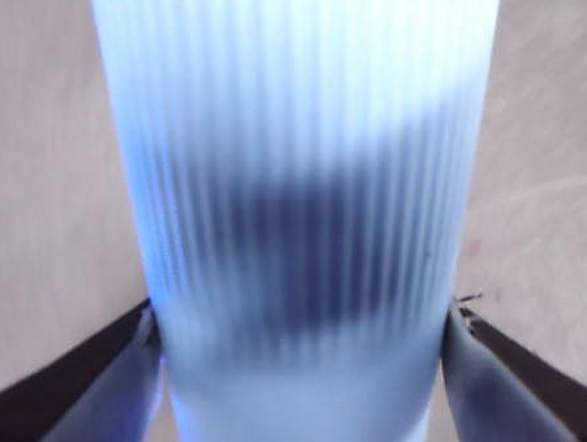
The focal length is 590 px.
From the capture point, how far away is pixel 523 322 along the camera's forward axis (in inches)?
15.73

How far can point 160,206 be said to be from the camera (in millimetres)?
92

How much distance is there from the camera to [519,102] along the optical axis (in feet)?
1.35

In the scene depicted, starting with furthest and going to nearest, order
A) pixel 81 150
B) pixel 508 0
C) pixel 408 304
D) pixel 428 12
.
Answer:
1. pixel 508 0
2. pixel 81 150
3. pixel 408 304
4. pixel 428 12

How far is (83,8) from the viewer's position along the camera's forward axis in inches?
10.67

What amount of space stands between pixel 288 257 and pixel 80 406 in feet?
0.12

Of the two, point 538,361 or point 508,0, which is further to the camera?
point 508,0

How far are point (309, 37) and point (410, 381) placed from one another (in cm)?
7.0

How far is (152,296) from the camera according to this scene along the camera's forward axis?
111 mm

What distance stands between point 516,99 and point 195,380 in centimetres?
36.6

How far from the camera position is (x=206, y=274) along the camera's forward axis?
0.306 ft

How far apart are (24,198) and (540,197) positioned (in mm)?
334

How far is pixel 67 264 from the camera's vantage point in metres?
0.26

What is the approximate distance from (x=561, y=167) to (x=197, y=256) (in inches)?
15.79

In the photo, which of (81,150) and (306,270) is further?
(81,150)

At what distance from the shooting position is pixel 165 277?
0.330 ft

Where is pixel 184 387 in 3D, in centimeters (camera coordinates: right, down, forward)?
(-2.1, 3.2, 11.5)

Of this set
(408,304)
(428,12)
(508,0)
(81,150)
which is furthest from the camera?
(508,0)

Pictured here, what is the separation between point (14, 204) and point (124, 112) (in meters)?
0.19

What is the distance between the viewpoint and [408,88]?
8.0 centimetres

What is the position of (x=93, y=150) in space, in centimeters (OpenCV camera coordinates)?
(-9.2, -3.2, 27.1)

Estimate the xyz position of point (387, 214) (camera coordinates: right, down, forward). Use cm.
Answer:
(1.4, -0.1, 8.8)

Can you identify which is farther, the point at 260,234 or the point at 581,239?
the point at 581,239
